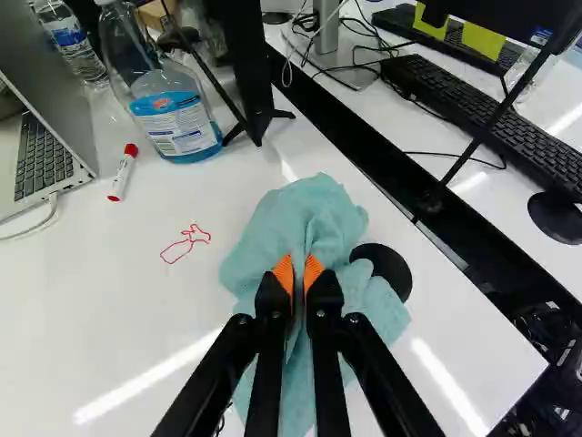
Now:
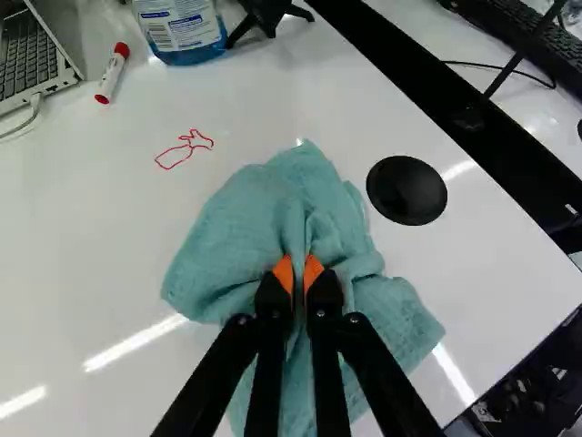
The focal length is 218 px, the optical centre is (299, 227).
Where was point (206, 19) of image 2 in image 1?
[204, 132]
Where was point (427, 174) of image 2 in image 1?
[395, 259]
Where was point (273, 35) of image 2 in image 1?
[259, 144]
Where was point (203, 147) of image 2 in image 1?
[202, 241]
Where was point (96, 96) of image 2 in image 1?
[108, 197]
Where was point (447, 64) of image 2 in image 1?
[408, 154]
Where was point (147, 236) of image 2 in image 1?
[152, 330]
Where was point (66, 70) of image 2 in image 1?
[81, 170]
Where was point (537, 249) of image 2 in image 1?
[493, 330]
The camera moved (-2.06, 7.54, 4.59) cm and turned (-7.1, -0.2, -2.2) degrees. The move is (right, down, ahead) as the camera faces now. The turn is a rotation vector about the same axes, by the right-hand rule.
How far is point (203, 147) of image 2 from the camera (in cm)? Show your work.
In image 1: (202, 241)
Lens distortion: small
Without the rotation = (202, 241) rotated by (7.1, 0.2, 2.2) degrees = (203, 210)
Parallax in y = 210 - 147 = 63 px
Pixels from centre = 210 - 227 = -17 px
Depth = (focal length * move down - pixels from centre * move ahead) / parallax = (218 * 7.54 - (-17) * 4.59) / 63 = (1643.72 - (-78.03)) / 63 = 1721.75 / 63 = 27.3 cm
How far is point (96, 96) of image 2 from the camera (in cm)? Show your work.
In image 1: (108, 197)
Lens distortion: too large to triangulate
Depth by eye ≈ 28.8 cm
